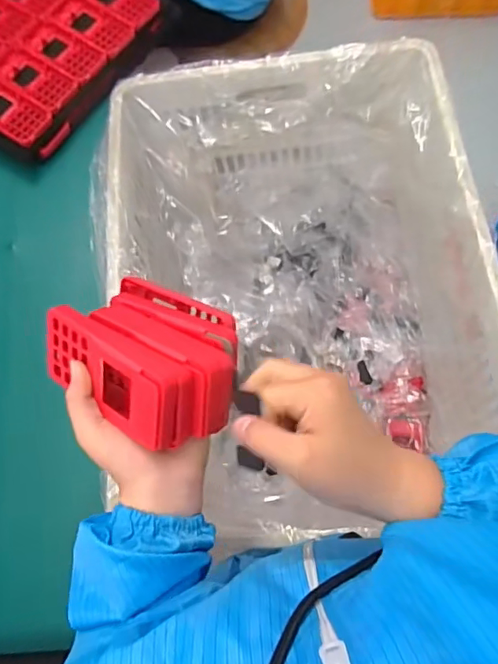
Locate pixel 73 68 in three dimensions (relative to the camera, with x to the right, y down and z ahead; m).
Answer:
(-0.250, -0.375, 0.763)

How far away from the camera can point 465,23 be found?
1749mm

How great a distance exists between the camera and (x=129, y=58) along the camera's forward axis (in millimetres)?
1210

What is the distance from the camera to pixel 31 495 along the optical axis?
26.80 inches

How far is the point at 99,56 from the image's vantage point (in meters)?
0.770

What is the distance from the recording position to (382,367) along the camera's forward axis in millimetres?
873

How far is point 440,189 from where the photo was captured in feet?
2.204

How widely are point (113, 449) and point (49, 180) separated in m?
0.542

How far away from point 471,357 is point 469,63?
145.7 cm

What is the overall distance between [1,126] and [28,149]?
1.64 inches

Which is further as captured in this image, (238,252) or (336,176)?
(336,176)

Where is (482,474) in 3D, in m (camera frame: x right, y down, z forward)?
(0.143, 0.088, 0.309)

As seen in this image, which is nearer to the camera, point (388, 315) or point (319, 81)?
point (319, 81)

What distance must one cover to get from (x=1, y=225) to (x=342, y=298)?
0.555 m

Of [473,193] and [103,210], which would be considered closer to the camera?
[473,193]

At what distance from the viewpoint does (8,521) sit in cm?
65.9

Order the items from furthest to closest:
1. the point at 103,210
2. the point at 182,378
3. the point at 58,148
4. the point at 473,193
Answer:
the point at 58,148 → the point at 103,210 → the point at 473,193 → the point at 182,378

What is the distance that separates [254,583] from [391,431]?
59.8cm

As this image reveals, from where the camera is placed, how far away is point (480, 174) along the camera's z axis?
64.78 inches

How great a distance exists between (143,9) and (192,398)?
70.1 centimetres

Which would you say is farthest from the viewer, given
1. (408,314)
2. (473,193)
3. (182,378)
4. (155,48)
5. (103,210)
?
(155,48)

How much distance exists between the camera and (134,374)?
1.086 feet

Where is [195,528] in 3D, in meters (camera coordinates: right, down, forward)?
(-0.038, 0.141, 0.361)
